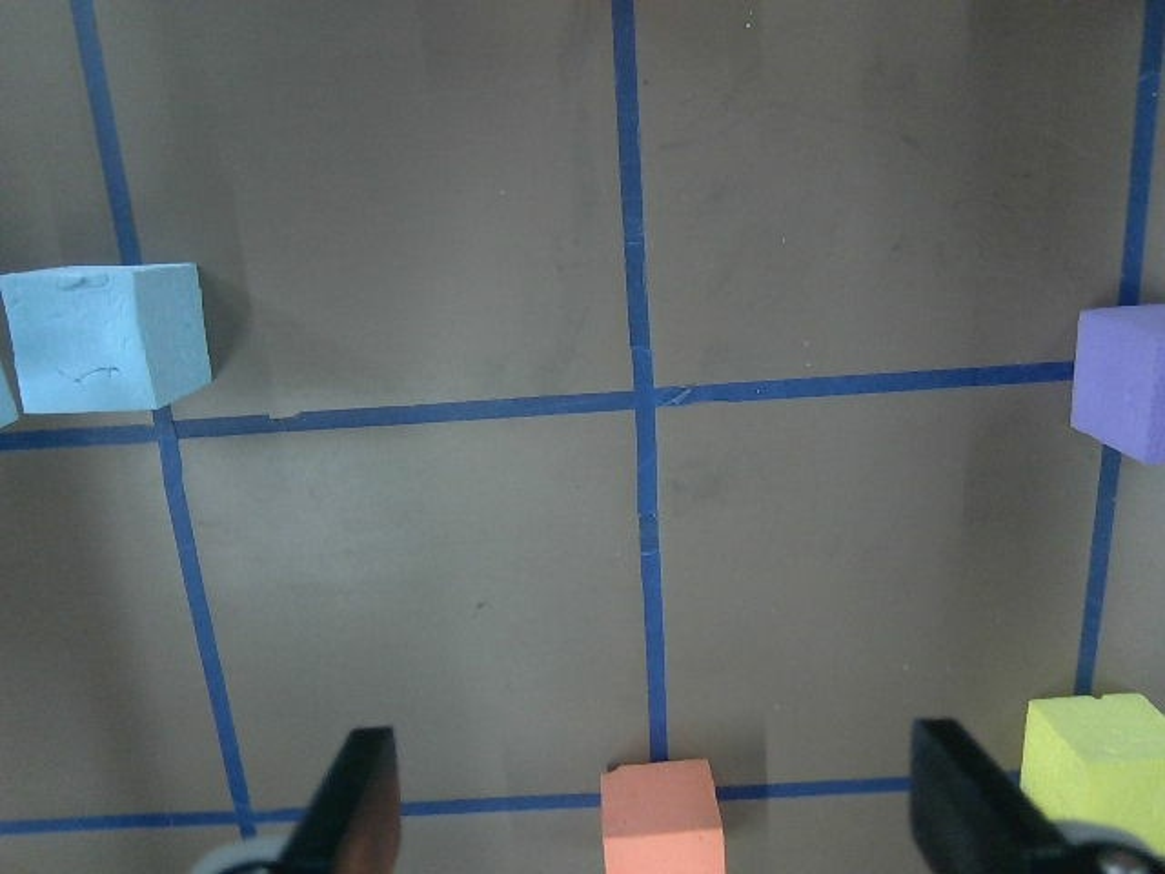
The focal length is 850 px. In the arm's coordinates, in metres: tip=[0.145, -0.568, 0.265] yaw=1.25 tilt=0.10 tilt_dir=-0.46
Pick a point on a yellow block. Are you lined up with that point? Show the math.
Yellow block: pixel (1094, 751)
Spot straight below the gripper: (617, 440)
Offset right in the image: about 0.236 m
Offset up in the image: about -0.155 m
Image right, in the arm's axes = (cos(yaw), sin(yaw)) = (cos(1.25), sin(1.25)) = (0.315, 0.949)
Image up, in the arm's axes = (-sin(yaw), cos(yaw)) = (-0.949, 0.315)
Move = offset right * image right + offset up * image up = 0.236 * (0.315, 0.949) + (-0.155) * (-0.949, 0.315) = (0.221, 0.175) m
New position = tip + move = (0.145, -0.568) + (0.221, 0.175) = (0.366, -0.393) m
Length of the move = sqrt(0.221^2 + 0.175^2) = 0.282 m
Lined up (within 0.02 m)? 0.282 >= 0.02, so no
